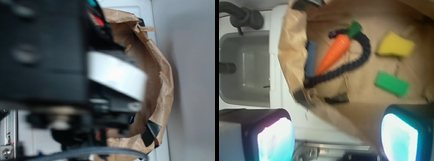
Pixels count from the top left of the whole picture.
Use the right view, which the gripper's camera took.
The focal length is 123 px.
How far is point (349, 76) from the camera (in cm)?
25.6
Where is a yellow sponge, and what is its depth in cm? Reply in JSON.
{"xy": [395, 45], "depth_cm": 21.3}
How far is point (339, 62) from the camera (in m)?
0.25
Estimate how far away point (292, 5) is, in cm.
14.2
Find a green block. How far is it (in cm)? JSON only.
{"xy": [391, 83], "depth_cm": 23.5}
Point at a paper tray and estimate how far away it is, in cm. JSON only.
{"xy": [289, 45], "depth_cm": 15.4}
